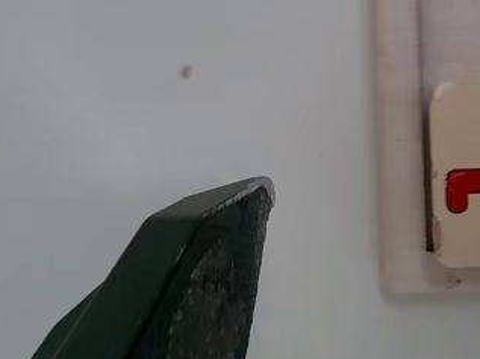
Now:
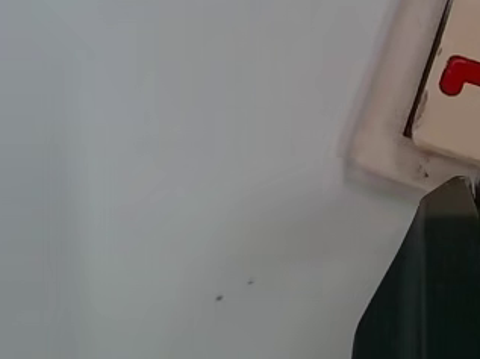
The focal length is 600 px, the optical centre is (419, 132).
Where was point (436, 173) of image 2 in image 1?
[468, 277]
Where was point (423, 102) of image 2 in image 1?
[436, 226]
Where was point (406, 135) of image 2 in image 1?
[430, 250]
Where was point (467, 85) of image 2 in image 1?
[471, 196]
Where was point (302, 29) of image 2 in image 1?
[293, 178]
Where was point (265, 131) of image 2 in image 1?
[301, 287]
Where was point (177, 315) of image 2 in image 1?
out of view
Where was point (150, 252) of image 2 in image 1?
out of view
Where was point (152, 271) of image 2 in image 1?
out of view
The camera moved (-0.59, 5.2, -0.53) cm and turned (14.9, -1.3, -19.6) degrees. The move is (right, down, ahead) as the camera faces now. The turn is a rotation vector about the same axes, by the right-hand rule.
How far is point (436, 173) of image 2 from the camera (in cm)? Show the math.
In image 1: (468, 277)
Lens distortion: small
Corrected for the turn = (468, 277) rotated by (-14.9, 1.3, 19.6) degrees = (402, 467)
Parallax in y = 467 − 173 = 294 px
Pixels from centre = 467 − 132 = 335 px
Depth = (focal length × move down − pixels from centre × move ahead) ÷ parallax = (600 × 5.2 − 335 × (-0.53)) ÷ 294 = (3120 − (-177.55)) ÷ 294 = 3297.55 ÷ 294 = 11.2 cm
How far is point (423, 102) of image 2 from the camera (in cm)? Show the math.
In image 1: (436, 226)
Lens distortion: small
Corrected for the turn = (436, 226) rotated by (-14.9, 1.3, 19.6) degrees = (388, 396)
Parallax in y = 396 − 102 = 294 px
Pixels from centre = 396 − 132 = 264 px
Depth = (focal length × move down − pixels from centre × move ahead) ÷ parallax = (600 × 5.2 − 264 × (-0.53)) ÷ 294 = (3120 − (-139.92)) ÷ 294 = 3259.92 ÷ 294 = 11.1 cm
